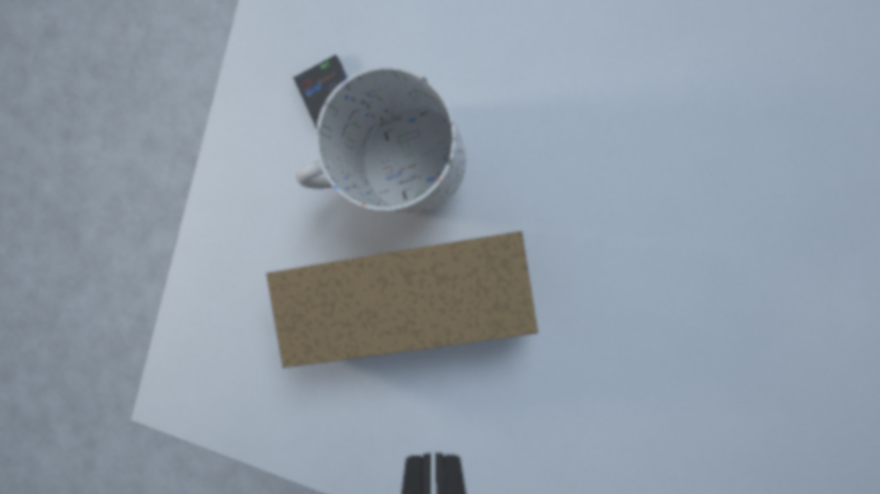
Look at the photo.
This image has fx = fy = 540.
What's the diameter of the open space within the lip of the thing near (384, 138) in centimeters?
8.8 centimetres.

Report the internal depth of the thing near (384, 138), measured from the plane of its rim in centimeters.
10.5 centimetres.

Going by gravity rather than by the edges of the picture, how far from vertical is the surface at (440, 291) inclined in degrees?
90 deg.

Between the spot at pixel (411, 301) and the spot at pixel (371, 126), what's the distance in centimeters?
15.3 centimetres.

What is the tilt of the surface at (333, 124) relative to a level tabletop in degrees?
89 deg.

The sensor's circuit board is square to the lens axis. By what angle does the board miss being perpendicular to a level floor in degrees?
82 deg.

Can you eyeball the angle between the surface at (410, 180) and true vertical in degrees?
90 deg.

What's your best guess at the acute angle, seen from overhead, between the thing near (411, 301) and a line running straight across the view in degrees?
9 deg.

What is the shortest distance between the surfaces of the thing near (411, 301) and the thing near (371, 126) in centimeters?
2.7 centimetres.

